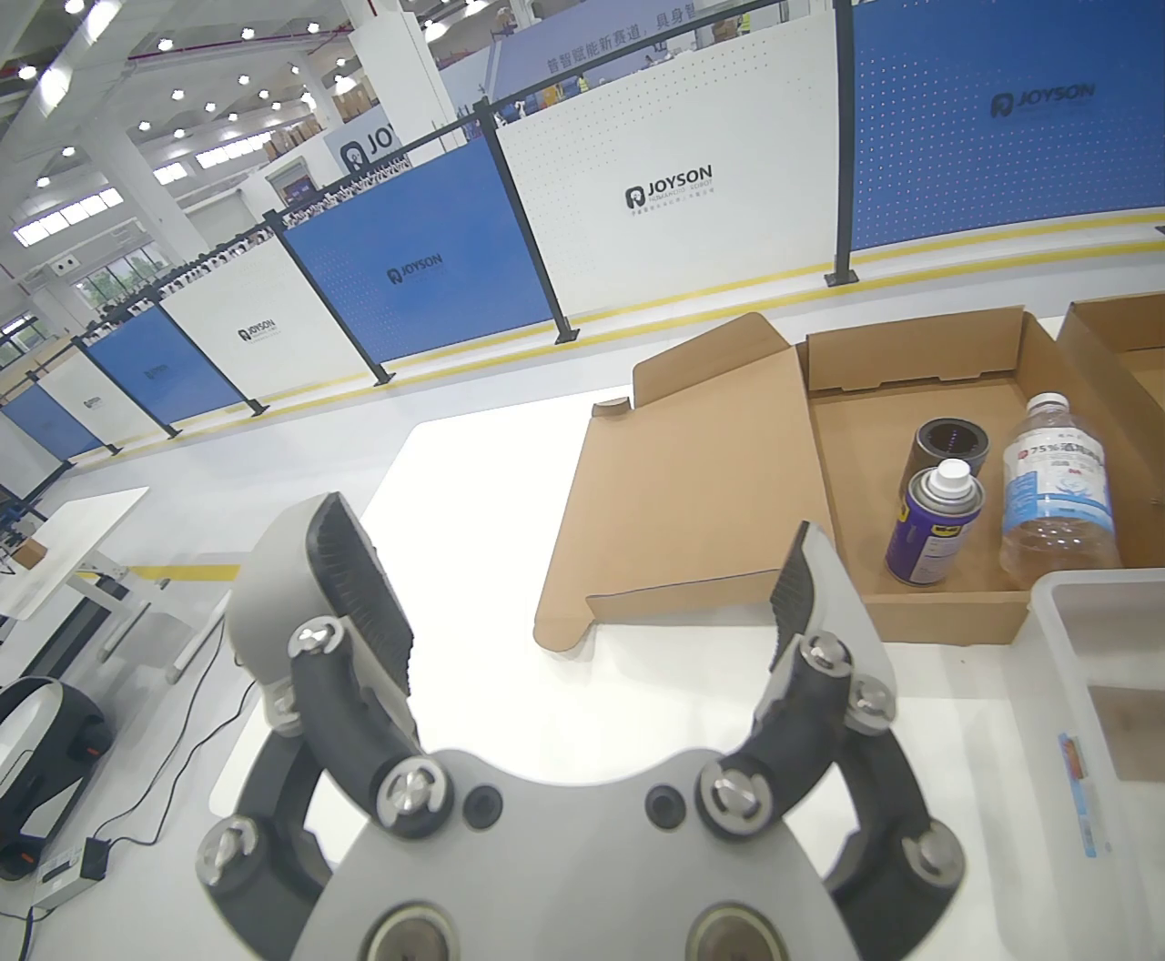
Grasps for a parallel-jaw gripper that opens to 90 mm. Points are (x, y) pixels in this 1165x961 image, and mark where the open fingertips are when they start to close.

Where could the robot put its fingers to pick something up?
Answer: [[879, 486], [1009, 521]]

